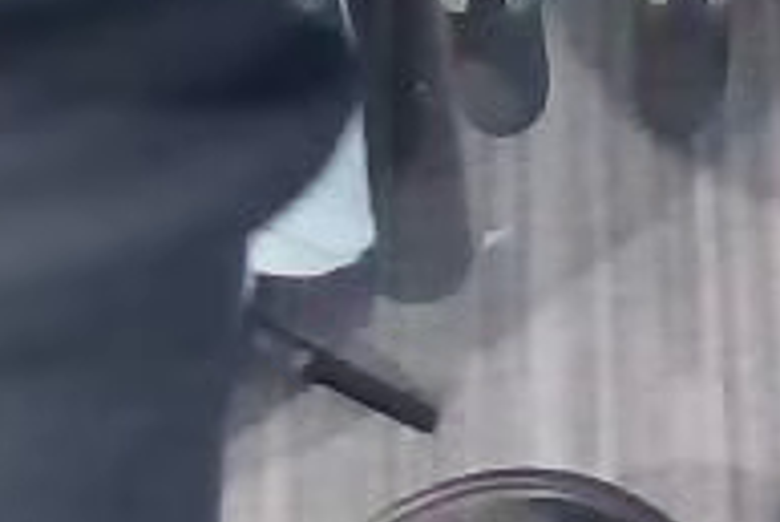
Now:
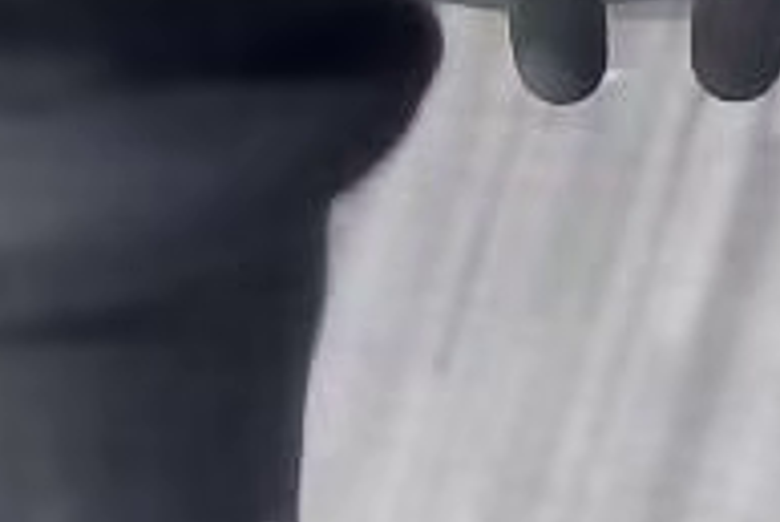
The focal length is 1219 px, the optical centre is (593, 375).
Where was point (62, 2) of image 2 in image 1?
on the gripper
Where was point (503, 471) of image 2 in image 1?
out of view
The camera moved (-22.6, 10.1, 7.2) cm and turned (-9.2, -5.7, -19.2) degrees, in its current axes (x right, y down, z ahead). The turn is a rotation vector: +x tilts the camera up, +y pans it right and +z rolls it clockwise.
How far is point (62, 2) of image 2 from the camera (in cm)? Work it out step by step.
Match in image 1: it moves with the camera, so can't triangulate
Depth by eye ≈ 4.7 cm
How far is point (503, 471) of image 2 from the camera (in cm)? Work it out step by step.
Match in image 1: out of view, so can't triangulate
Depth by eye ≈ 71.5 cm
